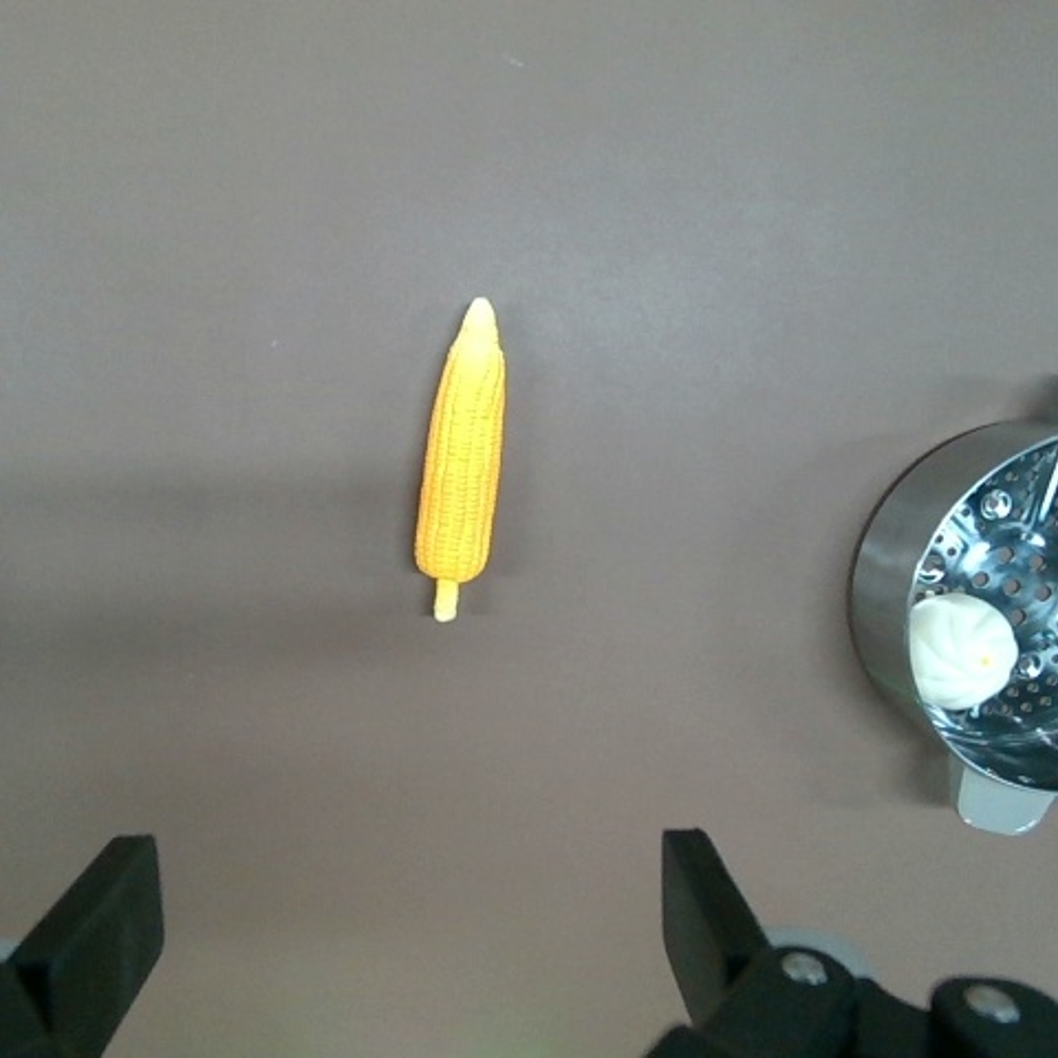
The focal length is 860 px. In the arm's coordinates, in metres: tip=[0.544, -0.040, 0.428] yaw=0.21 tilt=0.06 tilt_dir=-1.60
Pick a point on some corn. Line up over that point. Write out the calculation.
Corn: at (452, 519)
Going straight down, the gripper lands at: (455, 521)
Gap right in the image ≈ -0.002 m
Gap up in the image ≈ 0.002 m
Image right, in the arm's axes = (cos(yaw), sin(yaw)) = (cos(0.21), sin(0.21)) = (0.978, 0.208)
Image up, in the arm's axes = (-sin(yaw), cos(yaw)) = (-0.208, 0.978)
Move = gap right × image right + gap up × image up = -0.002 × (0.978, 0.208) + 0.002 × (-0.208, 0.978) = (-0.002, 0.002) m
Target = tip + move = (0.544, -0.040) + (-0.002, 0.002) = (0.542, -0.038) m
Distance to move = √((-0.002)² + 0.002²) = 0.003 m
Lined up to begin with (within 0.02 m)? 0.003 < 0.02, so yes
